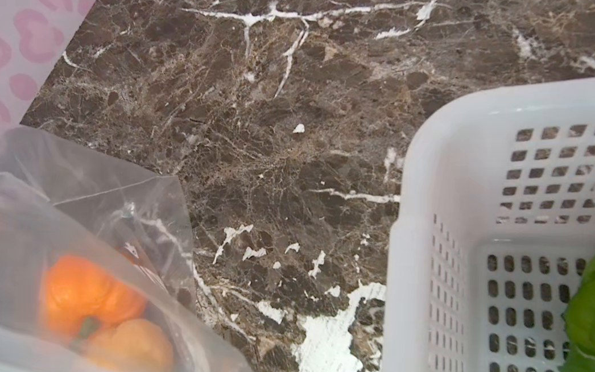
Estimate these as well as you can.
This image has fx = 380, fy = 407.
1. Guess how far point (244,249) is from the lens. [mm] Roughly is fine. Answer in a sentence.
It's about 317 millimetres away.
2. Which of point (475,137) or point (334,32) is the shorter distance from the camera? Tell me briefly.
Point (475,137), it seems.
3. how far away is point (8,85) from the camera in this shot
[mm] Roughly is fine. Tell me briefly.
Around 526 millimetres.
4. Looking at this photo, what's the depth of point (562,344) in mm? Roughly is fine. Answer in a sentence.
The camera is 224 millimetres from point (562,344).
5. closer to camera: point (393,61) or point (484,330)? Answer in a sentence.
Point (484,330) is nearer.
